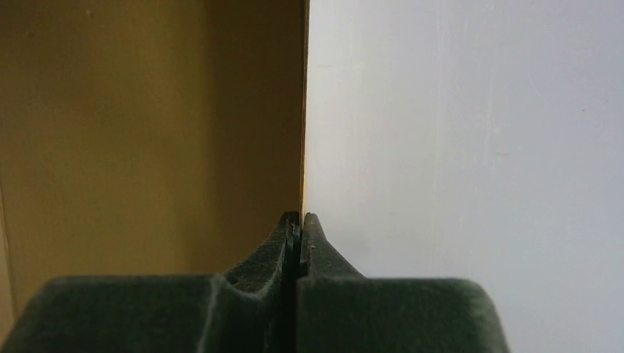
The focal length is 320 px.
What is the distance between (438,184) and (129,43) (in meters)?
0.45

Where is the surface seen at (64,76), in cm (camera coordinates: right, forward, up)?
(-15.5, 19.5, 6.3)

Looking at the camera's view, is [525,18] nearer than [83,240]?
No

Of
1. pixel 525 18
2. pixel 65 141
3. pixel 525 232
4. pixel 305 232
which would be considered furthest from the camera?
pixel 525 232

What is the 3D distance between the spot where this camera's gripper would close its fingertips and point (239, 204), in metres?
0.06

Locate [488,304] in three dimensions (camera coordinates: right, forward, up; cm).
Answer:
(1.8, 3.2, -1.3)

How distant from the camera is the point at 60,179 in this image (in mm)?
205

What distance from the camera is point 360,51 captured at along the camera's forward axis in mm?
487

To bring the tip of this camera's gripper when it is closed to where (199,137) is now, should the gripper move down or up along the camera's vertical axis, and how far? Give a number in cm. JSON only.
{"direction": "up", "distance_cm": 4.4}

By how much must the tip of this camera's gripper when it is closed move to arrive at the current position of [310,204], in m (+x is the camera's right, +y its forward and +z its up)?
(-0.002, 0.455, -0.031)

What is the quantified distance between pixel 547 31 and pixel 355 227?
39.6 centimetres

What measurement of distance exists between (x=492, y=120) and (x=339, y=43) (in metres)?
0.25

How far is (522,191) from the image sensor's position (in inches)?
17.97

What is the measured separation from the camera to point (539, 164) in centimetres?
43.7

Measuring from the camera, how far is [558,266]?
1.535ft

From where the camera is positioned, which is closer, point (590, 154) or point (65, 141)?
point (65, 141)

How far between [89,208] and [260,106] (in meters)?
0.14

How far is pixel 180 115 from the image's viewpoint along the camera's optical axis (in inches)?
7.60

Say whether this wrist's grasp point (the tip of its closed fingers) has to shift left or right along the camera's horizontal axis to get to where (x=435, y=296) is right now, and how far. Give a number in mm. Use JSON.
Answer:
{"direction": "right", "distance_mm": 17}

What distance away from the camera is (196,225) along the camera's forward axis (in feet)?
0.66

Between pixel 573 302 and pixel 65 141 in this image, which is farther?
pixel 573 302

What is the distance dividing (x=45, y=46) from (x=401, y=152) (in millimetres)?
441

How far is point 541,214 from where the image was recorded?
45.5cm

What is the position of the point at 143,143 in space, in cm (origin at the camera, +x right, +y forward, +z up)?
(-10.7, 19.9, 2.2)

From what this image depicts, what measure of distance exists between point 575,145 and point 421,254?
272 mm

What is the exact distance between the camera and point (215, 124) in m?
0.19

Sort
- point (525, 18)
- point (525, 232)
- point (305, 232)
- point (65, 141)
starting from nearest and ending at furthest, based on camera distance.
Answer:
point (305, 232)
point (65, 141)
point (525, 18)
point (525, 232)
